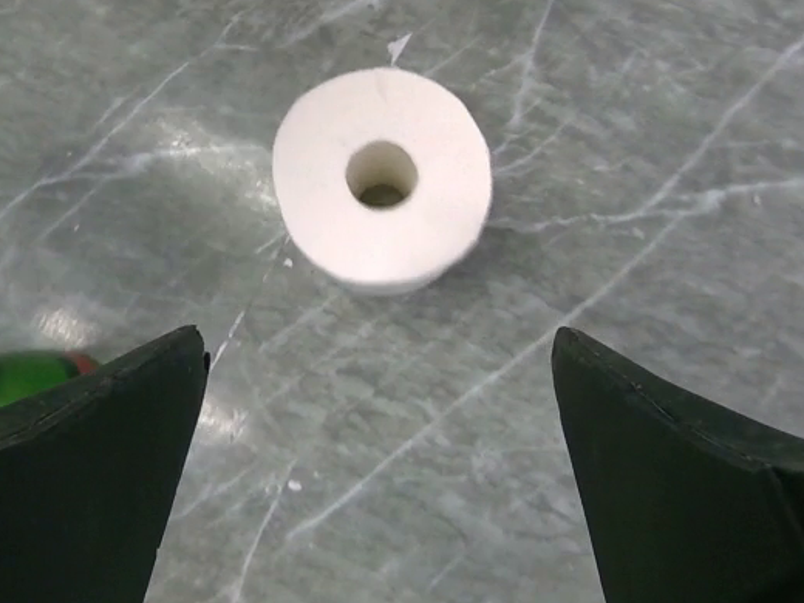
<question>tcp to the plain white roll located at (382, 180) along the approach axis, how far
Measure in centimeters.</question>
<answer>16.3 cm</answer>
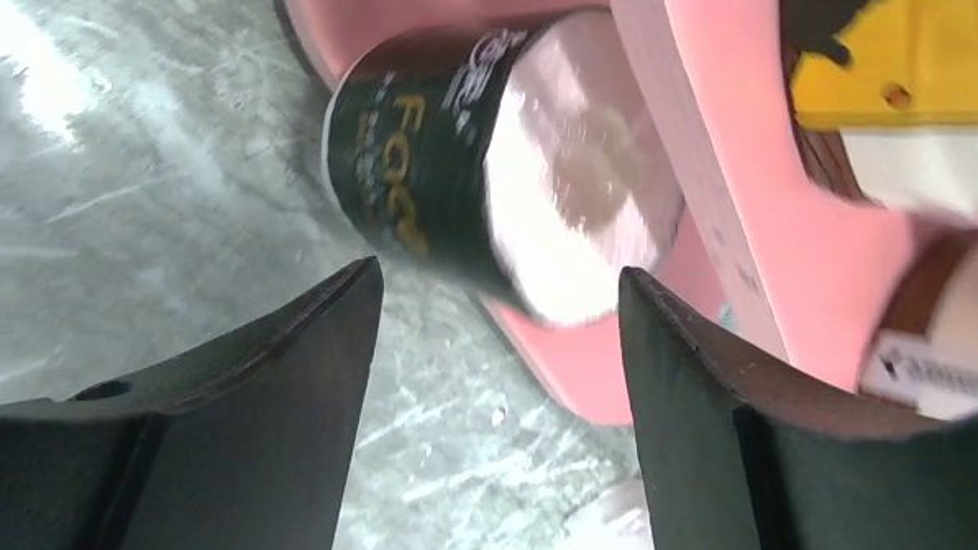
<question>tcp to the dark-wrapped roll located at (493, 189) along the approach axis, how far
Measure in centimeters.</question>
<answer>3.5 cm</answer>
